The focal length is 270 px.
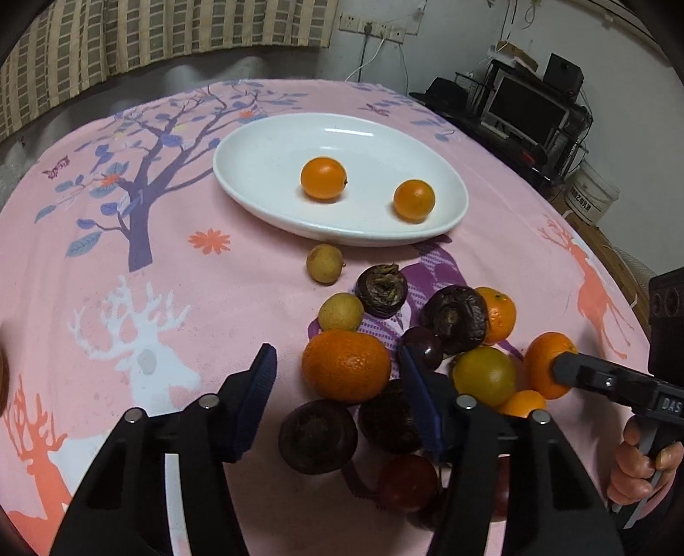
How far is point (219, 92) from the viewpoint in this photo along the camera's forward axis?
406 millimetres

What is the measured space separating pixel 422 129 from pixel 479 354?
16.66 inches

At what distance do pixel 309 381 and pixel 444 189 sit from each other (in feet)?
0.794

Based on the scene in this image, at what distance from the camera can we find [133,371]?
0.383 ft

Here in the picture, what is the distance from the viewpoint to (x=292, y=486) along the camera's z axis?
10.2 centimetres

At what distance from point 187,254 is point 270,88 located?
498 millimetres

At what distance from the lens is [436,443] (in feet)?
0.211

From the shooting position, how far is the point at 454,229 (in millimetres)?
250

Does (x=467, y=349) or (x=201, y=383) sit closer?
(x=201, y=383)

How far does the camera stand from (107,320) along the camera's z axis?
129 millimetres

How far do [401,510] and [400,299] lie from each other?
12.5cm

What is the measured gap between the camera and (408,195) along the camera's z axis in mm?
213

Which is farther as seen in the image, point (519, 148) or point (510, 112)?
point (510, 112)

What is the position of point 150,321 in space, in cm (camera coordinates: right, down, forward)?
(-12.2, 2.7, 13.8)

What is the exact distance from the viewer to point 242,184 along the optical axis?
0.723 feet

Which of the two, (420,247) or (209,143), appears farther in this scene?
(209,143)

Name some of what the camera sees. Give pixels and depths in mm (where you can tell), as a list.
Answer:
- dark mangosteen (317, 434): 103 mm
- longan (324, 268): 170 mm
- tangerine (346, 364): 114 mm
- white dish (261, 141): 273 mm
- pink tablecloth (101, 310)

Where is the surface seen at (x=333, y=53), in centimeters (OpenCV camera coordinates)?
(-3.0, -93.9, 83.0)
